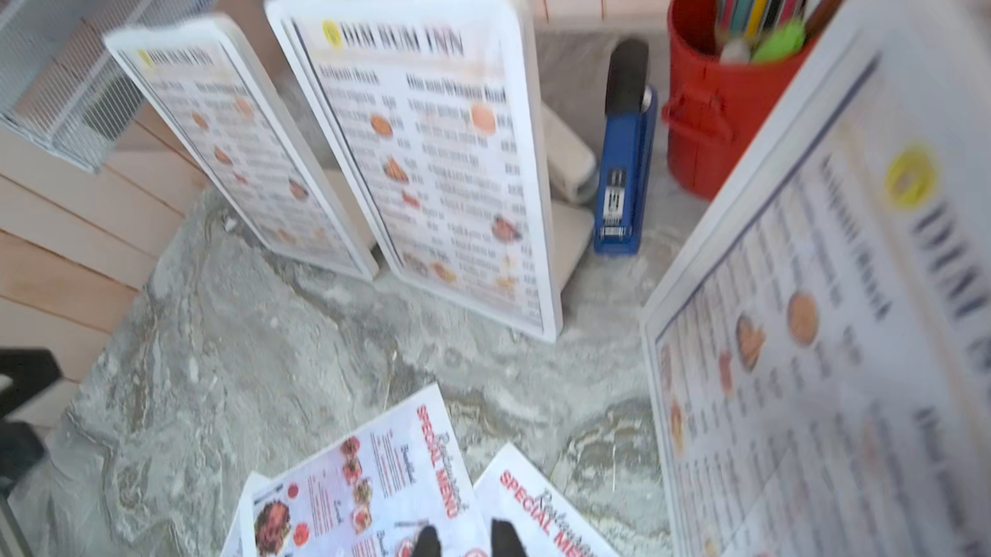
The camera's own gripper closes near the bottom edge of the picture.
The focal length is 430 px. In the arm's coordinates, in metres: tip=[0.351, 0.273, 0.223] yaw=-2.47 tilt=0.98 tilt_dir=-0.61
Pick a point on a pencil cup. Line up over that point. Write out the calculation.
Pencil cup: pixel (723, 98)
Spot straight below the gripper: (603, 540)
Gap right in the image: about 0.105 m
Gap up in the image: about 0.209 m
Image right, in the arm's axes = (cos(yaw), sin(yaw)) = (cos(-2.47), sin(-2.47)) = (-0.783, -0.622)
Image up, in the arm's axes = (-sin(yaw), cos(yaw)) = (0.622, -0.783)
Move = gap right * image right + gap up * image up = 0.105 * (-0.783, -0.622) + 0.209 * (0.622, -0.783) = (0.048, -0.229) m
New position = tip + move = (0.351, 0.273) + (0.048, -0.229) = (0.399, 0.044) m
Length of the move = sqrt(0.048^2 + (-0.229)^2) = 0.234 m
Already lined up (within 0.02 m)? 0.234 >= 0.02, so no
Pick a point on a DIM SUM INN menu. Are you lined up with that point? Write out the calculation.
DIM SUM INN menu: pixel (194, 68)
Spot straight below the gripper: (603, 540)
Gap right in the image: about -0.215 m
Gap up in the image: about 0.269 m
Image right, in the arm's axes = (cos(yaw), sin(yaw)) = (cos(-2.47), sin(-2.47)) = (-0.783, -0.622)
Image up, in the arm's axes = (-sin(yaw), cos(yaw)) = (0.622, -0.783)
Move = gap right * image right + gap up * image up = -0.215 * (-0.783, -0.622) + 0.269 * (0.622, -0.783) = (0.336, -0.077) m
New position = tip + move = (0.351, 0.273) + (0.336, -0.077) = (0.687, 0.196) m
Length of the move = sqrt(0.336^2 + (-0.077)^2) = 0.345 m
Lined up (within 0.02 m)? 0.345 >= 0.02, so no
